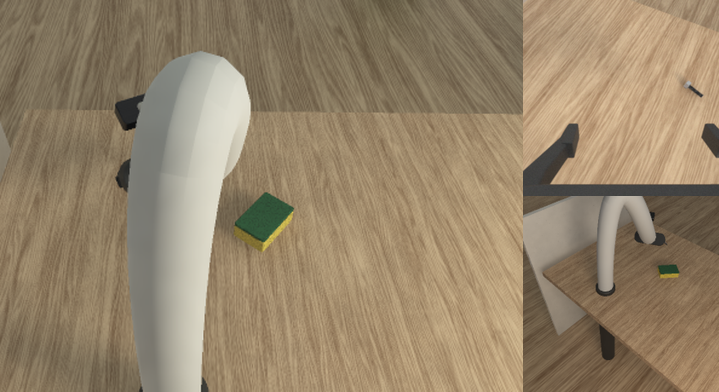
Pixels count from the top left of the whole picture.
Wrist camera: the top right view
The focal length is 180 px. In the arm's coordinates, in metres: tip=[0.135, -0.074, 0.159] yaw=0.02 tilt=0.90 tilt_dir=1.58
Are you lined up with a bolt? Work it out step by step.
Bolt: at (692, 88)
Spot straight below the gripper: (631, 147)
Error right in the image ~ 0.080 m
Error up in the image ~ 0.072 m
Image right, in the arm's axes = (cos(yaw), sin(yaw)) = (cos(0.02), sin(0.02)) = (1.000, 0.020)
Image up, in the arm's axes = (-sin(yaw), cos(yaw)) = (-0.020, 1.000)
Move = error right * image right + error up * image up = 0.080 * (1.000, 0.020) + 0.072 * (-0.020, 1.000) = (0.079, 0.074) m
Target = tip + move = (0.135, -0.074) + (0.079, 0.074) = (0.214, 0.000) m
Distance to move = sqrt(0.079**2 + 0.074**2) = 0.108 m
Lined up (within 0.02 m)? 0.108 >= 0.02, so no
